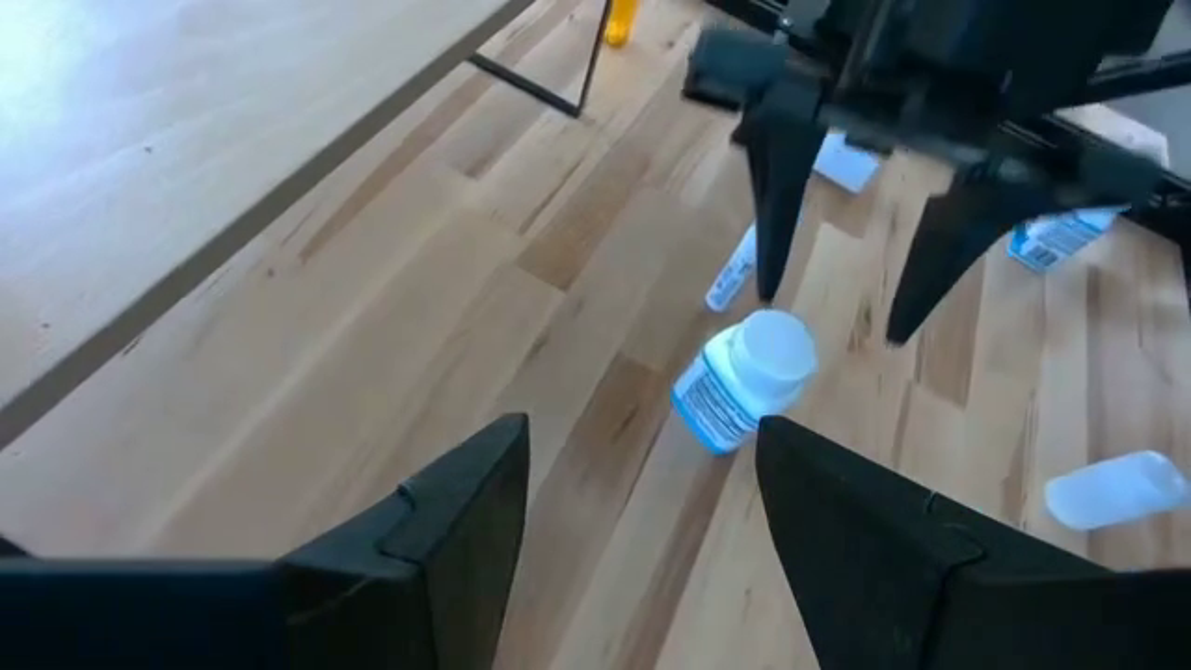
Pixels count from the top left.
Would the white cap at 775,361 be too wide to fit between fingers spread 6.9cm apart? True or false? False
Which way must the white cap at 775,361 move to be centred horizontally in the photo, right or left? Left
